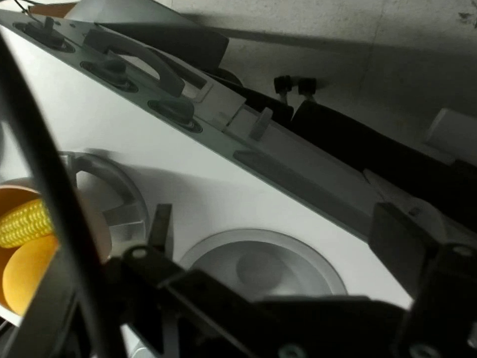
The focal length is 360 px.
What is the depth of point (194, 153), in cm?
30.7
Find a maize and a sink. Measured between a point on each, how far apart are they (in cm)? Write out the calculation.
Maize: pixel (20, 223), depth ≈ 29.1 cm
Sink: pixel (263, 271), depth ≈ 35.7 cm
Gap in the image plane ≈ 21.1 cm
Depth gap = 35.7 - 29.1 = 6.6 cm
Straight-line distance = sqrt(gap in the image plane^2 + depth gap^2) = sqrt(21.1^2 + 6.6^2) = 22.1 cm
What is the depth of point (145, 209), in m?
0.32
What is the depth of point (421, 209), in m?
0.49
